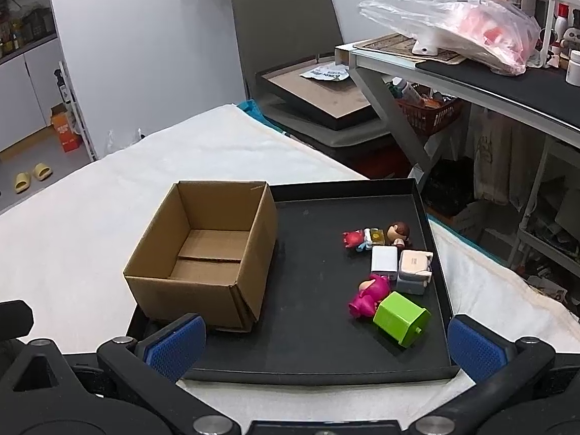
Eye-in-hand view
Prompt: Which is nearer to the camera, would you say: the white block seen at (384, 261) or the framed board seen at (315, 89)? Format: JSON
Response: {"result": "white block"}

Prompt: Which of the two, the cluttered desk seen at (543, 84) or the green block seen at (402, 318), is further from the camera? Format: JSON
Response: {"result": "cluttered desk"}

Prompt: Determine the physical width of the green block seen at (402, 318). I need it in millimetres. A rough figure will do. Format: JSON
Response: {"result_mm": 62}

Prompt: Out of the empty cardboard box seen at (208, 261) and the black tray seen at (315, 348), which is closer in? Format: JSON
Response: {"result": "black tray"}

